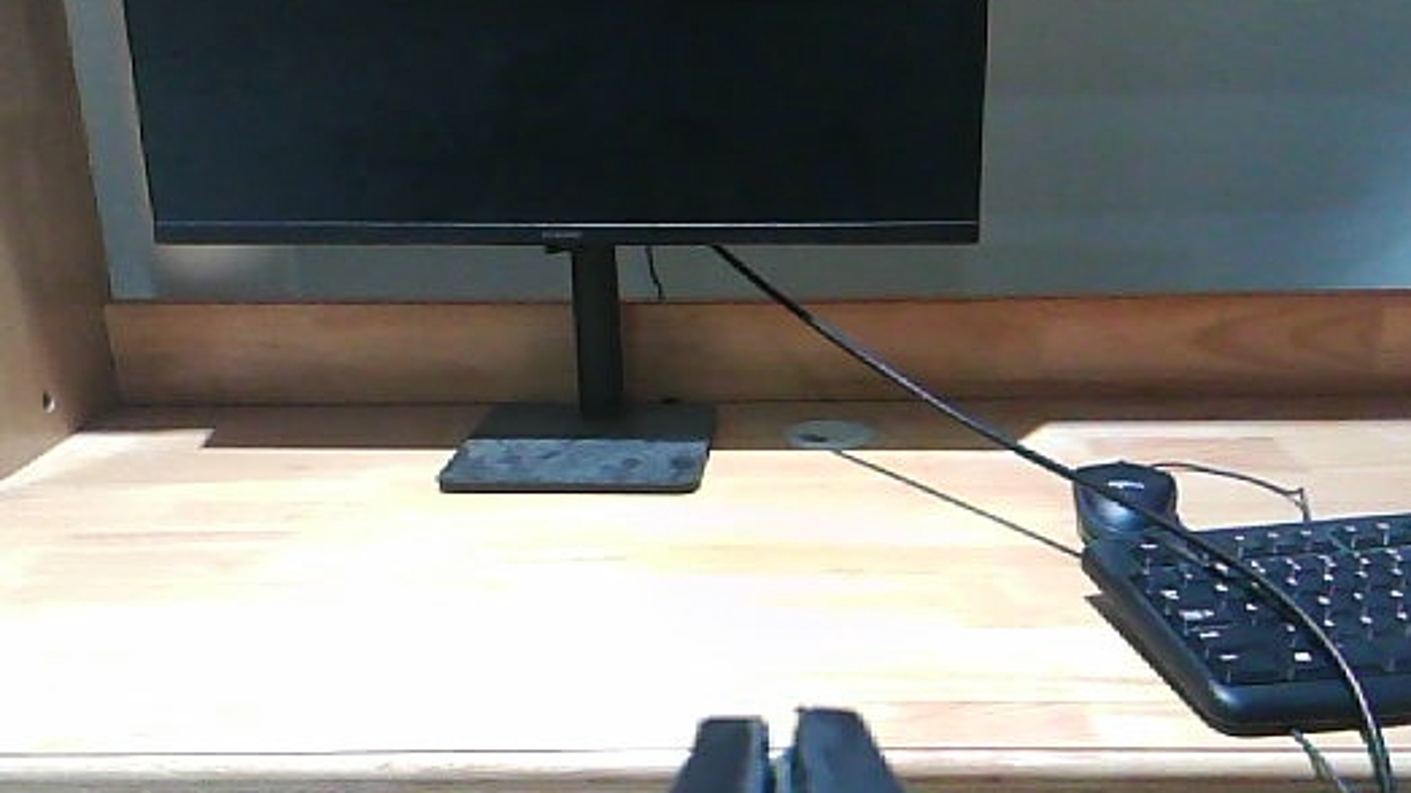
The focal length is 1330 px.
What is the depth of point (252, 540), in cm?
79.9
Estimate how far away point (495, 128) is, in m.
0.847
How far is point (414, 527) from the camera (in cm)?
81.7
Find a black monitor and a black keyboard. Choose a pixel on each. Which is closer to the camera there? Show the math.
Black monitor: at (549, 49), depth ~ 83.0 cm
Black keyboard: at (1385, 605), depth ~ 63.9 cm
Depths: 63.9 < 83.0
Closer to the camera: black keyboard
